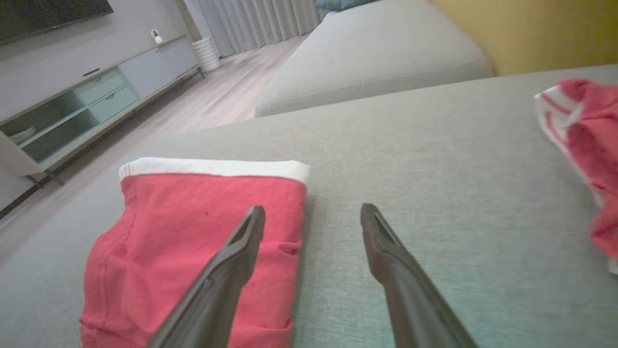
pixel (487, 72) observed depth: 46.6 centimetres
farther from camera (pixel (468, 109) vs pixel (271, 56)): pixel (271, 56)
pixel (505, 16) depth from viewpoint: 42.8 centimetres
